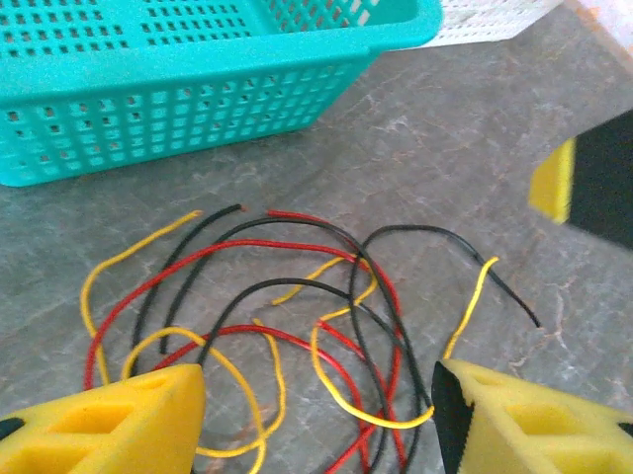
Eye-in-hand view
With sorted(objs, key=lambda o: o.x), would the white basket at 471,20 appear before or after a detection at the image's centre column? after
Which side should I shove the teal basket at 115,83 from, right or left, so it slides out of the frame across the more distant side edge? left
